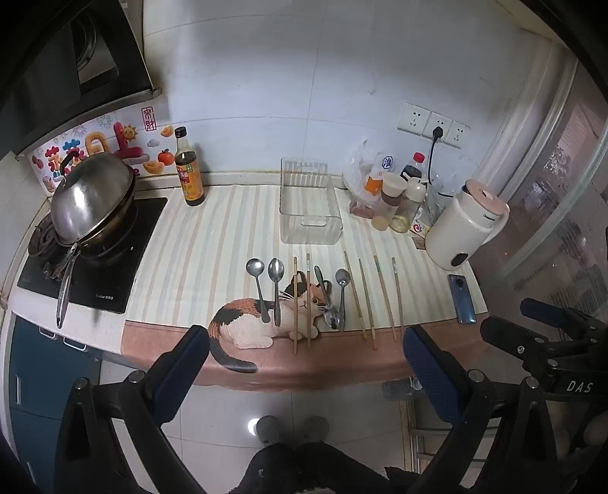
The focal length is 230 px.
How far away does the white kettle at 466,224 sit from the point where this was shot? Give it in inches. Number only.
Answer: 18.9
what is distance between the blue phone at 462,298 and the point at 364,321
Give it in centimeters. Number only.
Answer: 31.8
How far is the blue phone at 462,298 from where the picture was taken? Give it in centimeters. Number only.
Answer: 54.4
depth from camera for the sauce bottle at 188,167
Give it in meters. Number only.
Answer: 0.535
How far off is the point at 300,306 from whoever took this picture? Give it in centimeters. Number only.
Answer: 49.8
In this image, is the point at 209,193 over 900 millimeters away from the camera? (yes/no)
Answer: no
